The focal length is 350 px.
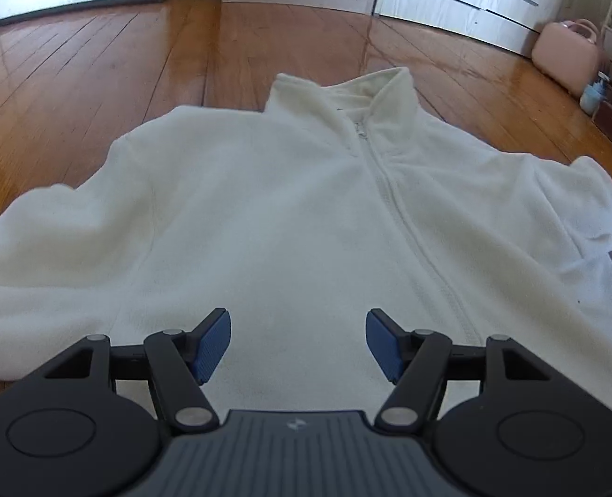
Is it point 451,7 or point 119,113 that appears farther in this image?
point 451,7

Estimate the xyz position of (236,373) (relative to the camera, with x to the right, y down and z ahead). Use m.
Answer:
(-0.036, 0.065, 0.170)

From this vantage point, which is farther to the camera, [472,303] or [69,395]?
[472,303]

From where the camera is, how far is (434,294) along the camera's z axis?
22.6 cm

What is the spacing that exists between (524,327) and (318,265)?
163mm

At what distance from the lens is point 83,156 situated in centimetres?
28.7

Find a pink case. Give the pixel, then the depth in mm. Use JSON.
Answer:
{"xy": [567, 54], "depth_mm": 771}

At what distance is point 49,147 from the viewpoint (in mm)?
290

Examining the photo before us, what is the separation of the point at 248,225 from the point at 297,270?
0.05 m

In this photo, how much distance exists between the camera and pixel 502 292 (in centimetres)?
23.2

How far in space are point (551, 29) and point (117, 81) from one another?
4.330ft

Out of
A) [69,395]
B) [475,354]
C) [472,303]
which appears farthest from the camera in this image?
[472,303]

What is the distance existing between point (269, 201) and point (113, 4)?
0.97 meters

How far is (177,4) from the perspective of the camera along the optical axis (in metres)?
0.69

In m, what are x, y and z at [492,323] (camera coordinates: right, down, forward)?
(0.132, 0.053, 0.218)

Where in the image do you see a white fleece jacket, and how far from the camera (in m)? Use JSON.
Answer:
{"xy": [268, 206], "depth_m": 0.241}

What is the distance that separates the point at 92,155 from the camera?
0.952 feet

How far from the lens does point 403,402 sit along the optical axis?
66mm

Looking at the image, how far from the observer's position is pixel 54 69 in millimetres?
416
